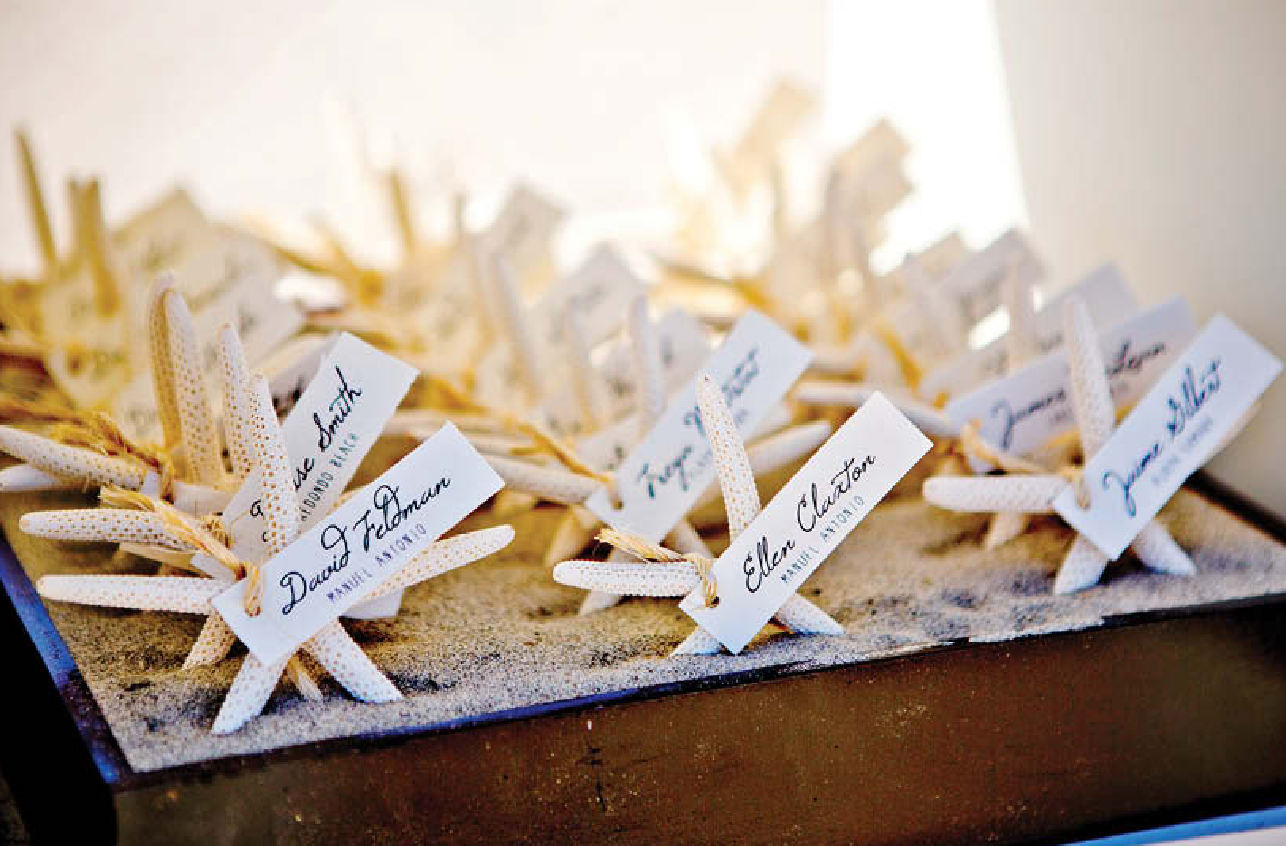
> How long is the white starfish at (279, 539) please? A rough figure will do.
~9 cm
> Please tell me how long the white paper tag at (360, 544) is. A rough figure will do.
~6 cm
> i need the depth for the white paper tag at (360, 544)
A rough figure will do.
~28 cm
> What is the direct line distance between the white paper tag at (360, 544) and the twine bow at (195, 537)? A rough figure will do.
~3 cm
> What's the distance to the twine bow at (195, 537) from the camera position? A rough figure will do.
~27 cm
